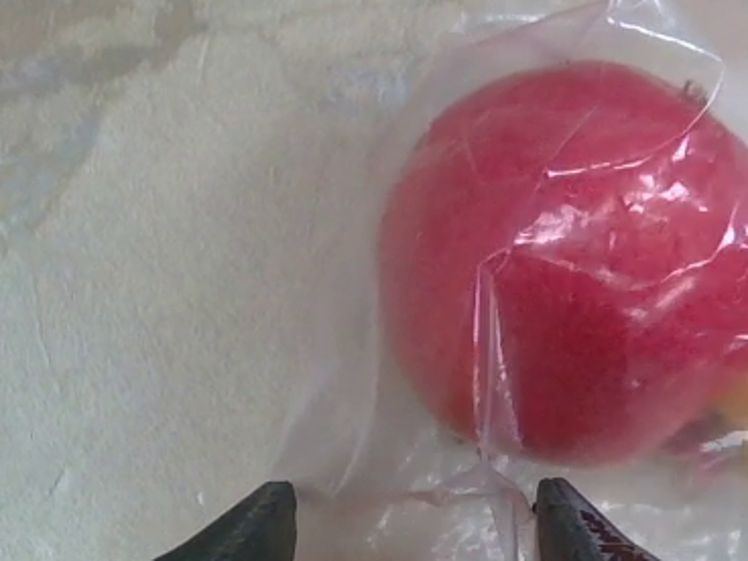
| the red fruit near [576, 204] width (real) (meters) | 0.075 |
